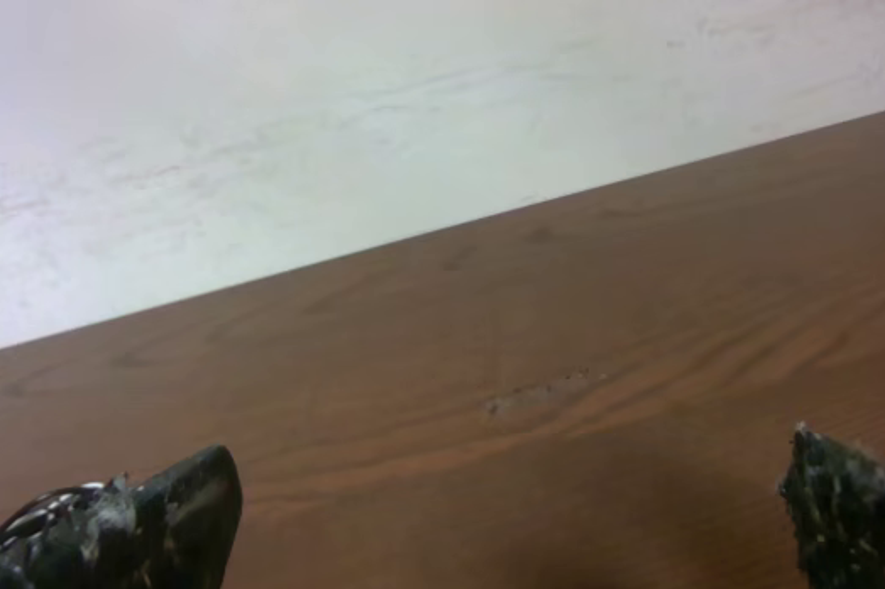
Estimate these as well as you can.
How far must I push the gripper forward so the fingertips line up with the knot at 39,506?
18.4 centimetres or so.

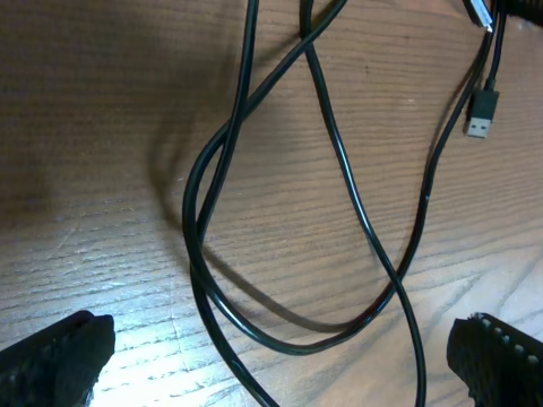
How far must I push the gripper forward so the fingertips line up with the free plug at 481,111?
18.0 centimetres or so.

